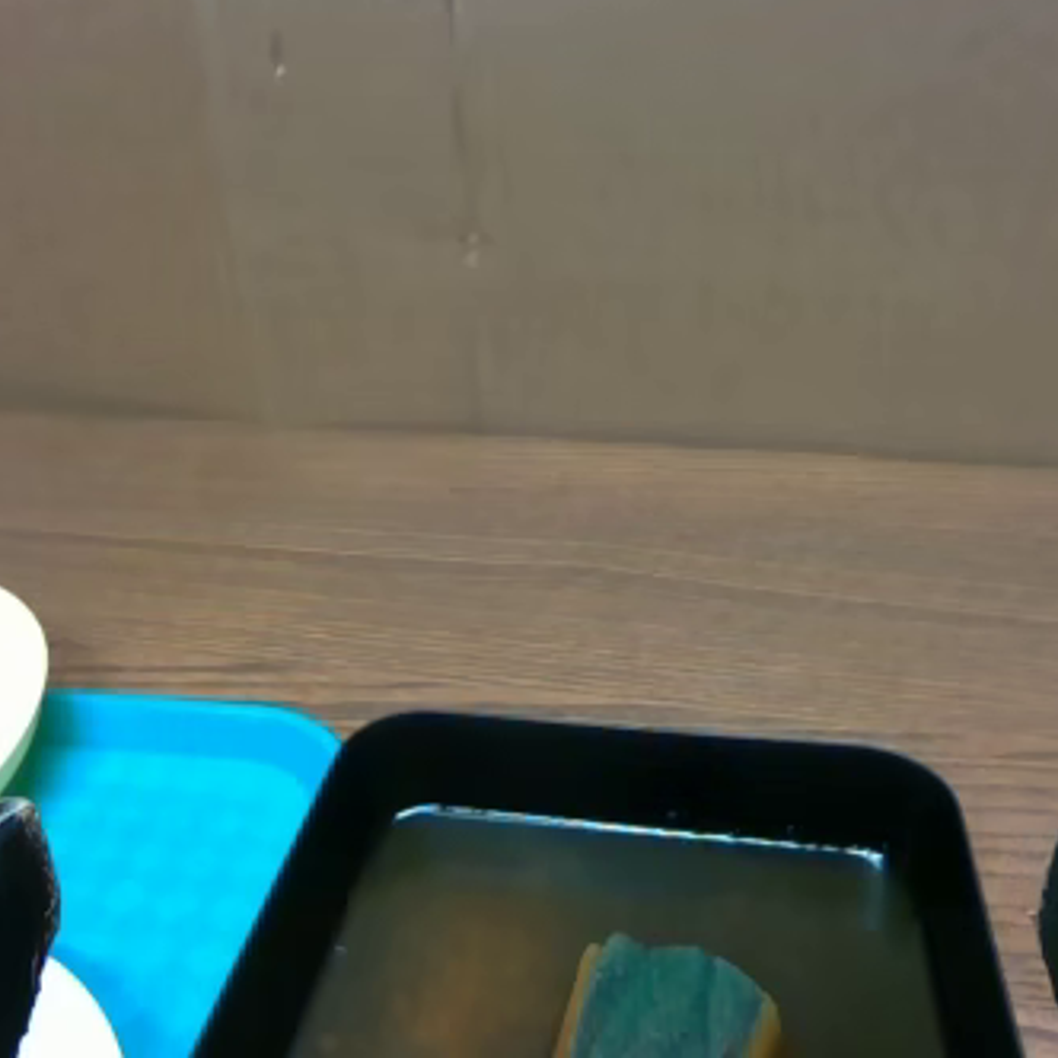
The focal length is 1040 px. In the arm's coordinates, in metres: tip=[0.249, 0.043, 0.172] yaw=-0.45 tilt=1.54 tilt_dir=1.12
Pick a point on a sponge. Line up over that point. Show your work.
Sponge: pixel (673, 992)
Where the gripper would land: below the image
Error right in the image ~ 0.030 m
Error up in the image ~ 0.115 m
Image right, in the arm's axes = (cos(yaw), sin(yaw)) = (cos(-0.45), sin(-0.45)) = (0.900, -0.435)
Image up, in the arm's axes = (-sin(yaw), cos(yaw)) = (0.435, 0.900)
Move = error right * image right + error up * image up = 0.030 * (0.900, -0.435) + 0.115 * (0.435, 0.900) = (0.077, 0.090) m
Goal = tip + move = (0.249, 0.043) + (0.077, 0.090) = (0.326, 0.133) m
Length of the move = sqrt(0.077**2 + 0.090**2) = 0.118 m
Lined up to begin with (within 0.02 m)? 0.118 >= 0.02, so no
